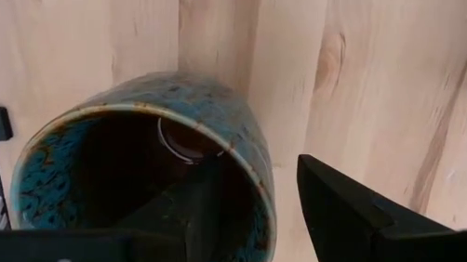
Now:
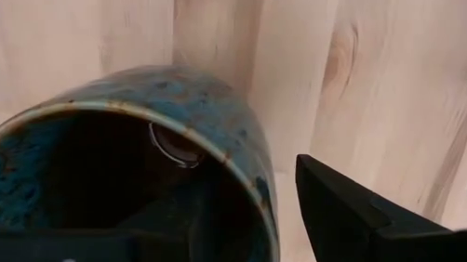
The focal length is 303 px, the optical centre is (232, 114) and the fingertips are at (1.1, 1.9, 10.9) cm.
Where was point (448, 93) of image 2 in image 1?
[428, 91]
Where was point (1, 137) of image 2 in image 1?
[45, 135]
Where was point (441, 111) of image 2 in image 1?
[422, 108]
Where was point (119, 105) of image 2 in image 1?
[143, 106]
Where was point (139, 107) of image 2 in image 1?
[159, 107]
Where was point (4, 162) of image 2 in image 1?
[45, 156]
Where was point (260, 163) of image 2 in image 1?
[259, 153]
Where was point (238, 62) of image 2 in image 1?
[237, 67]
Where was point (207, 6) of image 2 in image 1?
[209, 16]
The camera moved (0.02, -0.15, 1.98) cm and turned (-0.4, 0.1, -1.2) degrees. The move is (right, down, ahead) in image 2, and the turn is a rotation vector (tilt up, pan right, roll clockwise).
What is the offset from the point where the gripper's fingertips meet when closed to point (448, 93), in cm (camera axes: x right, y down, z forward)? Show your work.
In image 1: (428, 91)
Lens distortion: small
Without the rotation = (428, 91) rotated by (0.4, -0.1, 1.2) degrees = (428, 93)
Disparity in x = 428 - 448 = -20 px
Pixels from centre = 428 - 232 = 196 px
Depth = (focal length * move right - pixels from centre * move ahead) / disparity = (303 * 0.02 - 196 * 1.98) / (-20) = (6.06 - 388.08) / (-20) = -382.02 / (-20) = 19.1 cm
Right of the camera ≈ 13.8 cm
Down from the camera ≈ -1.4 cm
From the fingertips = (right, down, depth) - fingertips = (13.8, -1.4, 19.1) - (1.1, 1.9, 10.9) = (12.7, -3.3, 8.2) cm
If I closed now, would that point be between the fingertips? no
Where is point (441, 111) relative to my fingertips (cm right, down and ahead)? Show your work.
In image 1: (422, 108)
Lens distortion: small
Without the rotation = (422, 108) rotated by (0.4, -0.1, 1.2) degrees = (421, 110)
Disparity in x = 421 - 441 = -20 px
Pixels from centre = 421 - 232 = 189 px
Depth = (focal length * move right - pixels from centre * move ahead) / disparity = (303 * 0.02 - 189 * 1.98) / (-20) = (6.06 - 374.22) / (-20) = -368.16 / (-20) = 18.4 cm
Right of the camera ≈ 12.9 cm
Down from the camera ≈ -0.2 cm
From the fingertips = (right, down, depth) - fingertips = (12.9, -0.2, 18.4) - (1.1, 1.9, 10.9) = (11.8, -2.1, 7.5) cm
If I closed now, would that point be between the fingertips? no
